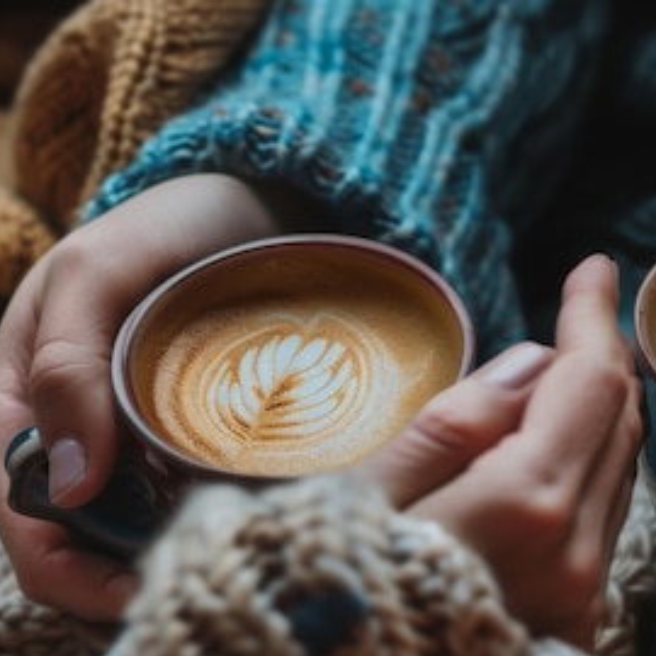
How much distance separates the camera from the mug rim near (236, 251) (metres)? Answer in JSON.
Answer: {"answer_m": 0.537}
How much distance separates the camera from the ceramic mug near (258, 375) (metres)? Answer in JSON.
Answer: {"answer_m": 0.536}
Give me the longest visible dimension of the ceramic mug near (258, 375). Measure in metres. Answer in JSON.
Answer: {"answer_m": 0.123}
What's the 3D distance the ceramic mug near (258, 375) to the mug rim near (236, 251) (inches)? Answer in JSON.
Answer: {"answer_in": 1.3}
